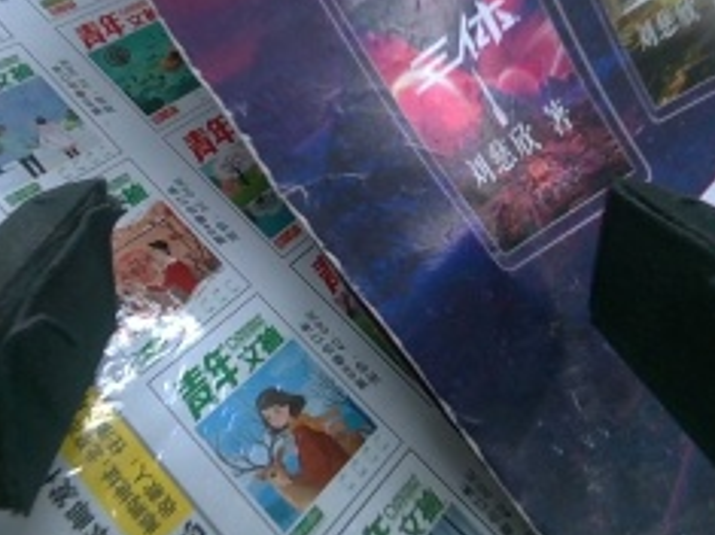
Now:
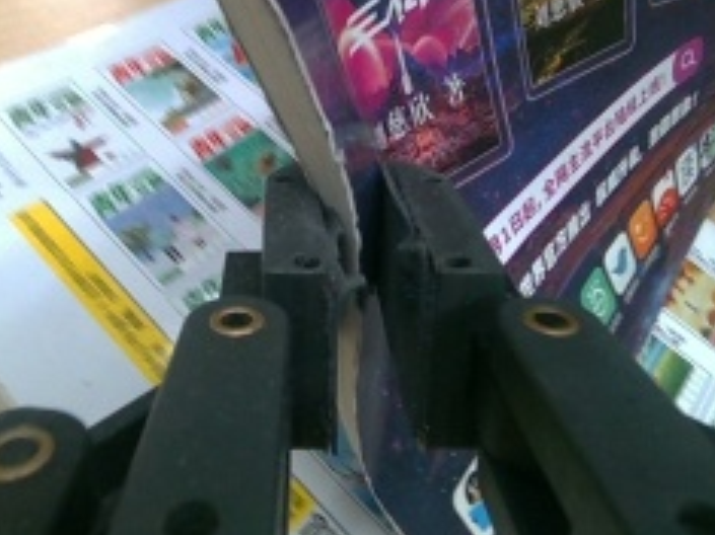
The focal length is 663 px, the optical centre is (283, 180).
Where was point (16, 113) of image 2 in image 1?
out of view
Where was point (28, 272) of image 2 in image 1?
out of view
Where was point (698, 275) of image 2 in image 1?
hidden
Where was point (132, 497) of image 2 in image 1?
on the gripper
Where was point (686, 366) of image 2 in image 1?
hidden
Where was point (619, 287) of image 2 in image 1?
hidden
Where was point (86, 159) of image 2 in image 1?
out of view
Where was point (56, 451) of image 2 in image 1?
on the gripper
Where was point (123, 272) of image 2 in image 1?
out of view
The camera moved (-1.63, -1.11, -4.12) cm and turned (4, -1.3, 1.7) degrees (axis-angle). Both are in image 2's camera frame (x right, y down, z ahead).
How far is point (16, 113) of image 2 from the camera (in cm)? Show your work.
In image 1: out of view, so can't triangulate
Depth by eye ≈ 17.9 cm
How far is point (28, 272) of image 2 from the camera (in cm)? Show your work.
In image 1: out of view, so can't triangulate
Depth by eye ≈ 14.9 cm
